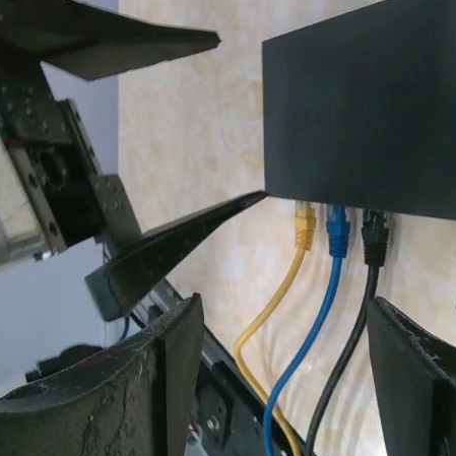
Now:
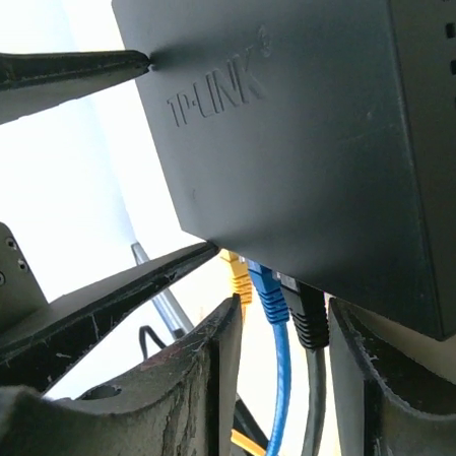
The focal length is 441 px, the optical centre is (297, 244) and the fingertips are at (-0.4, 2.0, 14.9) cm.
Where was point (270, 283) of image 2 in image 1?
[344, 229]
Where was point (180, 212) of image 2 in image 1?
[271, 181]
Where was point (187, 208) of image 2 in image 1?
[282, 180]
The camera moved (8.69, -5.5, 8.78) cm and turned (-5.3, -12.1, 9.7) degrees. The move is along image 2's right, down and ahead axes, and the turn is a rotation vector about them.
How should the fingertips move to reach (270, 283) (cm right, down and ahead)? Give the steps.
Match in image 1: (344, 229)
Lens distortion: small
With the camera's turn undone = (344, 229) rotated by (5.3, 12.1, -9.7) degrees = (435, 170)
Parallax in x = 435 - 270 = 165 px
Pixels from centre = 435 - 297 = 138 px
Depth = (focal length · move right - pixels from centre · move ahead) / parallax = (441 · 8.69 - 138 · 8.78) / 165 = (3832.29 - 1211.64) / 165 = 2620.65 / 165 = 15.9 cm
Right of the camera = (x - centre x) · depth / focal length = (270 - 297) · 15.9 / 441 = -1.0 cm
Down from the camera = (y - centre y) · depth / focal length = (283 - 244) · 15.9 / 441 = 1.4 cm
From the fingertips = (right, down, depth) - fingertips = (-1.0, 1.4, 15.9) - (-0.4, 2.0, 14.9) = (-0.6, -0.6, 1.0) cm
If I closed now, would that point be between the fingertips? maybe
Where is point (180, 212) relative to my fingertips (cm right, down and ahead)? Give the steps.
Match in image 1: (271, 181)
Lens distortion: small
With the camera's turn undone = (271, 181) rotated by (5.3, 12.1, -9.7) degrees = (351, 136)
Parallax in x = 351 - 180 = 171 px
Pixels from centre = 351 - 297 = 54 px
Depth = (focal length · move right - pixels from centre · move ahead) / parallax = (441 · 8.69 - 54 · 8.78) / 171 = (3832.29 - 474.12) / 171 = 3358.17 / 171 = 19.6 cm
Right of the camera = (x - centre x) · depth / focal length = (180 - 297) · 19.6 / 441 = -5.2 cm
Down from the camera = (y - centre y) · depth / focal length = (212 - 244) · 19.6 / 441 = -1.4 cm
From the fingertips = (right, down, depth) - fingertips = (-5.2, -1.4, 19.6) - (-0.4, 2.0, 14.9) = (-4.8, -3.4, 4.7) cm
If I closed now, would that point be between the fingertips? no
